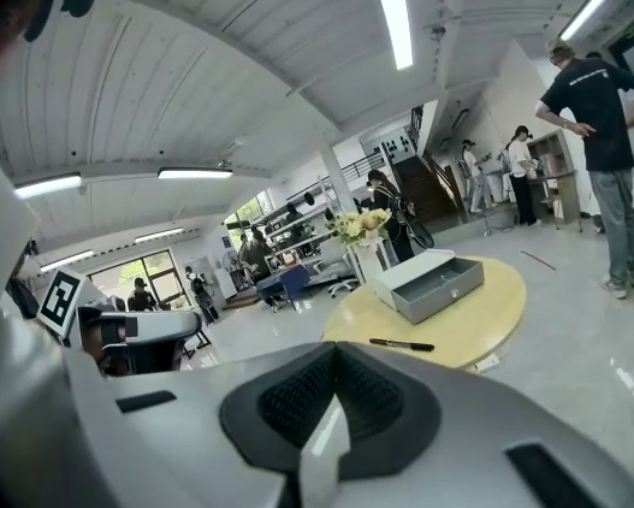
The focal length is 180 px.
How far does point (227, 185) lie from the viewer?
12.458 ft

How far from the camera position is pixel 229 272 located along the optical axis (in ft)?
19.07

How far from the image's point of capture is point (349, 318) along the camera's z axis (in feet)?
1.77

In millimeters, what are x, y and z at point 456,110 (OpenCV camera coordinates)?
(3097, -3342, 2755)

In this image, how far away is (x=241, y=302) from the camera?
4906mm

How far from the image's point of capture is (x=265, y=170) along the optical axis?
153.72 inches

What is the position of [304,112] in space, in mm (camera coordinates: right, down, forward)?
(-231, -2167, 2381)

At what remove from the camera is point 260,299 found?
4.68 m

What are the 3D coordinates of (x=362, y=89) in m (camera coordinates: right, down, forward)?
(0.636, -2.533, 2.153)

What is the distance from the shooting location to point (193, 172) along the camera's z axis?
224.9 centimetres

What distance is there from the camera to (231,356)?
85.33 inches

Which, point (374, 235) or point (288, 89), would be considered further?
point (288, 89)

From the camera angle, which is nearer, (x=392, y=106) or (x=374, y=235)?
(x=374, y=235)

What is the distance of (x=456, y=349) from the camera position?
24.1 cm

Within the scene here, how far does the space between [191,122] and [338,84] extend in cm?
197.4

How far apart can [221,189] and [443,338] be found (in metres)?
4.58

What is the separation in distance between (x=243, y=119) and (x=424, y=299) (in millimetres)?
2908

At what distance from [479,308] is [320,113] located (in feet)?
9.69

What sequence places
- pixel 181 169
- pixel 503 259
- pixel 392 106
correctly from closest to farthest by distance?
pixel 503 259 < pixel 181 169 < pixel 392 106

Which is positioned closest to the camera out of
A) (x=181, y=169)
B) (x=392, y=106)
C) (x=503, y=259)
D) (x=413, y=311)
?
(x=413, y=311)

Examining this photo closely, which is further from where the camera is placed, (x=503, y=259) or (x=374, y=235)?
(x=503, y=259)

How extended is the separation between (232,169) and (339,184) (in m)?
2.09

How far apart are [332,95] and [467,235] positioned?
10.509 feet
